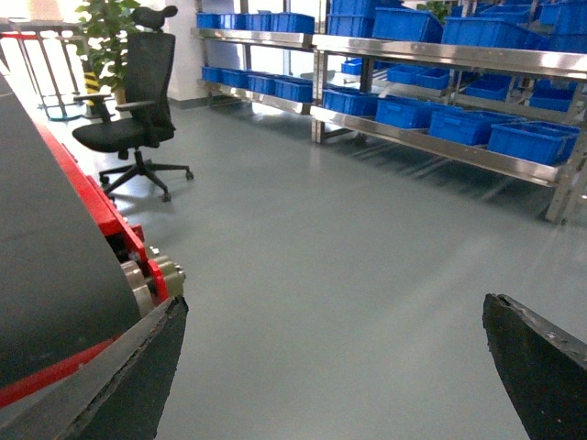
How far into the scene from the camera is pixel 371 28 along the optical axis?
8.463 feet

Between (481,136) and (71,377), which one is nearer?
(71,377)

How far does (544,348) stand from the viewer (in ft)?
0.26

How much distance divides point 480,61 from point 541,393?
2.40 m

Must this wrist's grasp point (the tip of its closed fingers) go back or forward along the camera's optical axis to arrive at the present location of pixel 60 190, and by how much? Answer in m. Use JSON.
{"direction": "forward", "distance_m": 0.574}

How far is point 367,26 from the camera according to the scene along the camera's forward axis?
2550 mm

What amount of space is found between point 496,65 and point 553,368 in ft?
7.77

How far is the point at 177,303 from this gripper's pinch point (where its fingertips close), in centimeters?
4.1

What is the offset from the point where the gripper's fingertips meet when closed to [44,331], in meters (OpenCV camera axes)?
(-0.295, 0.092, 0.310)

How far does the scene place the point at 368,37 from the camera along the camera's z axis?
2595 millimetres

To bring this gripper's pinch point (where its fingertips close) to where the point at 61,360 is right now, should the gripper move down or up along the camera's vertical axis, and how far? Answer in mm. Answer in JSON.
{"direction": "down", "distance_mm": 130}

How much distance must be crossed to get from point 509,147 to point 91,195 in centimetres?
221.2

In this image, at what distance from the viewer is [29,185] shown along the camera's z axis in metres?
0.69

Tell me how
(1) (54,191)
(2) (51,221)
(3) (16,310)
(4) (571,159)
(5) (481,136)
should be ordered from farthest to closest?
(5) (481,136)
(4) (571,159)
(1) (54,191)
(2) (51,221)
(3) (16,310)

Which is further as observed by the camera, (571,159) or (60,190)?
(571,159)

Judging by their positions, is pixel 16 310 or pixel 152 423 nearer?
pixel 152 423

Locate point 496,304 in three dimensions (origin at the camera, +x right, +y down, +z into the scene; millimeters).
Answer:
(52, 20, 96)

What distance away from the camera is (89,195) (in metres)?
0.66

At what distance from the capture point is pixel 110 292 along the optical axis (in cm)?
45.6

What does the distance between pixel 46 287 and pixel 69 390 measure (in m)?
0.46

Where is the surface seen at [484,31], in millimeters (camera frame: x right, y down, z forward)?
(1039, -1114, 2052)

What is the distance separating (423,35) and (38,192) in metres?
2.33

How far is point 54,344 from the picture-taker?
0.42 meters

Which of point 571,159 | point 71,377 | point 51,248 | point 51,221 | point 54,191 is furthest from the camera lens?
point 571,159

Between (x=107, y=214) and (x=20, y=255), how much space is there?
136 mm

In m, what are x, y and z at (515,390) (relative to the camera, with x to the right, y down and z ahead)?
(0.052, 0.039, 0.088)

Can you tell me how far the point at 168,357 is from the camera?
0.292 feet
